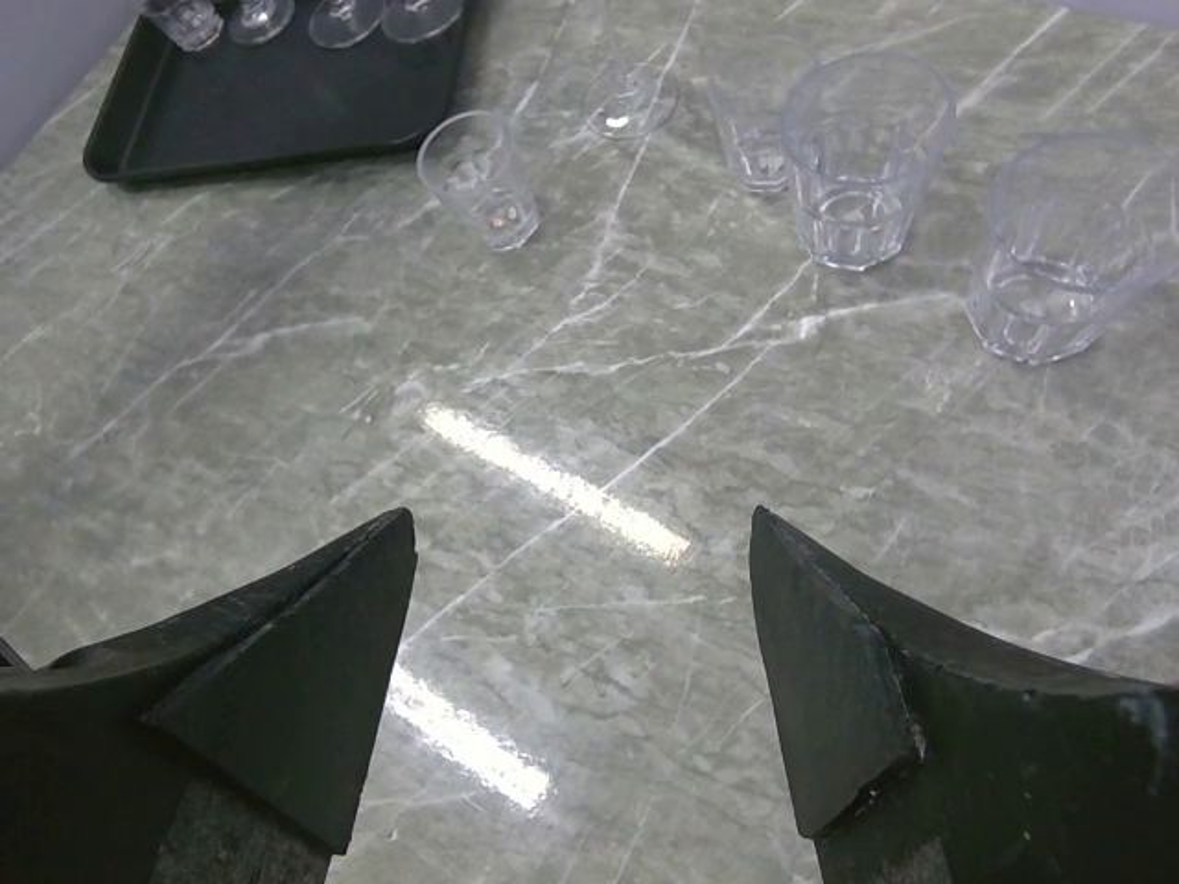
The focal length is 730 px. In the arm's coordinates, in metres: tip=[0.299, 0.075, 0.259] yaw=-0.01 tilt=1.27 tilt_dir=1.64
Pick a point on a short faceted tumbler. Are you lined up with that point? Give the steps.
Short faceted tumbler: pixel (870, 120)
Where the gripper would land if lowered vertically: (714, 649)
Error right in the picture ≈ 0.116 m
Error up in the picture ≈ 0.319 m
Picture right, in the arm's axes = (cos(yaw), sin(yaw)) = (cos(-0.01), sin(-0.01)) = (1.000, -0.010)
Picture up, in the arm's axes = (-sin(yaw), cos(yaw)) = (0.010, 1.000)
Move = error right * picture right + error up * picture up = 0.116 * (1.000, -0.010) + 0.319 * (0.010, 1.000) = (0.119, 0.318) m
Target = tip + move = (0.299, 0.075) + (0.119, 0.318) = (0.418, 0.393) m
Length of the move = sqrt(0.119^2 + 0.318^2) = 0.340 m
Lined up (within 0.02 m)? 0.340 >= 0.02, so no
